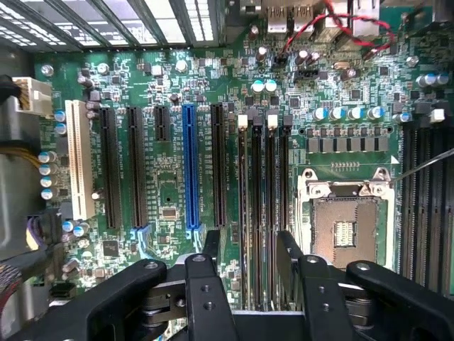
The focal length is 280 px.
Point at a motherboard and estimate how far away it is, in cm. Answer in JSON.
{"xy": [171, 145], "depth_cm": 21.2}
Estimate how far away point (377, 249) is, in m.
0.21
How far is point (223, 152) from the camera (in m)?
0.21
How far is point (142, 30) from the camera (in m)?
0.18
